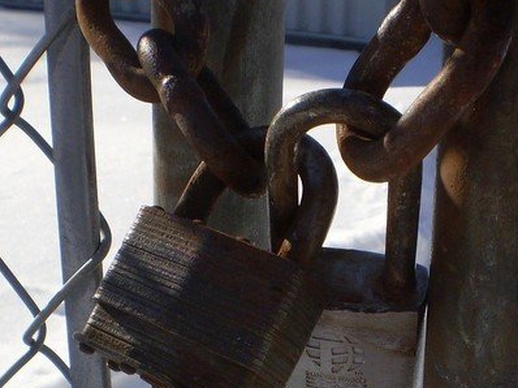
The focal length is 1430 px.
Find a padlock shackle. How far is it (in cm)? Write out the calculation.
Pixel: (397, 188)
Edge pixels: (293, 102), (415, 284)
Size in the image = √((415 − 293)² + (284 − 102)²) = 219 px
Real size ≈ 5.1 cm
Depth = focal length × real size ÷ size in the image = 1430 × 5.1 ÷ 219 = 33.3 cm
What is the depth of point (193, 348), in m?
0.344
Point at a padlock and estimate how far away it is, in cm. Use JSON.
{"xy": [359, 307], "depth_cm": 35.9}
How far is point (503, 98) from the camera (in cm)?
33.2
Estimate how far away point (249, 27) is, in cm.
39.6
